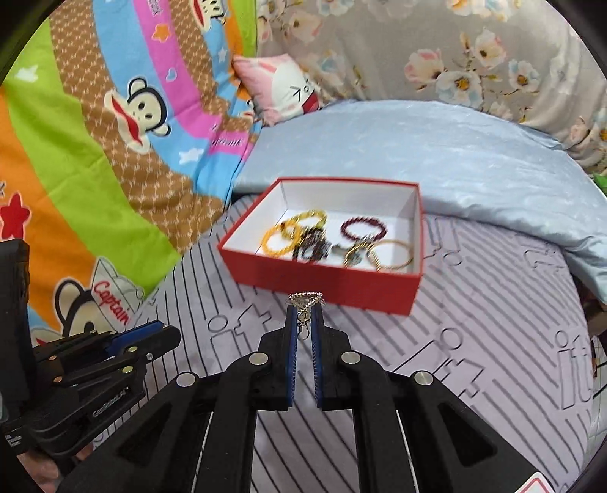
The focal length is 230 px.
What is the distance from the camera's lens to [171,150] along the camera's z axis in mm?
454

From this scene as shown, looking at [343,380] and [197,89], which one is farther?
[197,89]

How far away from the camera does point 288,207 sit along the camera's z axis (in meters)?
0.42

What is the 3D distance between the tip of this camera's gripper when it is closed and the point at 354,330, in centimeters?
12.4

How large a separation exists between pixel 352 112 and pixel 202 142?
0.61 m

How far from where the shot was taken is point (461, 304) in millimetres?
224

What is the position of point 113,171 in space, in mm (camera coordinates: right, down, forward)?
(-338, -147, 294)

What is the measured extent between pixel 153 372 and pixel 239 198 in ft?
1.28

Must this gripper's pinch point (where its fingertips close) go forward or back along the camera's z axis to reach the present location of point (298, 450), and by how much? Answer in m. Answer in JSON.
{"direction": "forward", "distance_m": 0.025}

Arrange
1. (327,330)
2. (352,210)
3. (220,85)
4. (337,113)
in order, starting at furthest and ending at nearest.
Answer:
(337,113) → (220,85) → (352,210) → (327,330)

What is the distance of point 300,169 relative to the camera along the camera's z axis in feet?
1.49

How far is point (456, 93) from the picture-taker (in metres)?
0.68

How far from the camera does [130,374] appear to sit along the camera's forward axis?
86 millimetres

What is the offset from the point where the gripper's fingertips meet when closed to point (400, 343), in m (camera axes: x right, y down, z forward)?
(0.095, 0.053, 0.083)

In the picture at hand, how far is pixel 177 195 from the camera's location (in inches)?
16.96

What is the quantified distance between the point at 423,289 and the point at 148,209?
1.593ft

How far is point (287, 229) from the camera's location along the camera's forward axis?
374 millimetres

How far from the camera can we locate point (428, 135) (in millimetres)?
544

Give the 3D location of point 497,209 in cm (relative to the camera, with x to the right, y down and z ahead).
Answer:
(31.4, -7.5, 28.2)

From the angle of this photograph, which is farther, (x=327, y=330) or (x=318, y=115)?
(x=318, y=115)

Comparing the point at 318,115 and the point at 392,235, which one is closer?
the point at 392,235

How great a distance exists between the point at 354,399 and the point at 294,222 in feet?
1.05

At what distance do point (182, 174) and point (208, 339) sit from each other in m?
0.38

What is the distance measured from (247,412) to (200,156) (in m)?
0.57

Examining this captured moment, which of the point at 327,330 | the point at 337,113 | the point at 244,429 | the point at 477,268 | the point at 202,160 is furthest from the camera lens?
the point at 337,113

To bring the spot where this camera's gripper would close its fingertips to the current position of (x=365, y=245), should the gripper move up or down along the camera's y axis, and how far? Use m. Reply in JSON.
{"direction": "up", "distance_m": 0.050}

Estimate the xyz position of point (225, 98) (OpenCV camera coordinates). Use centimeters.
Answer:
(-27.0, -53.5, 64.0)
